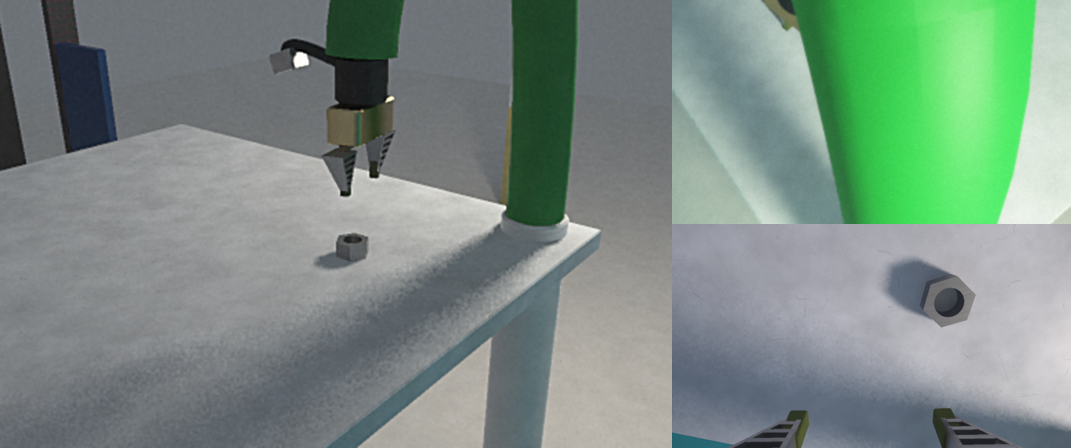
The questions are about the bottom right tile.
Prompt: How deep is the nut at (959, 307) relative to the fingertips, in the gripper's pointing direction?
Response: Roughly 4.1 inches

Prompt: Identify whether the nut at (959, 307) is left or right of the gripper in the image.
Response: Right

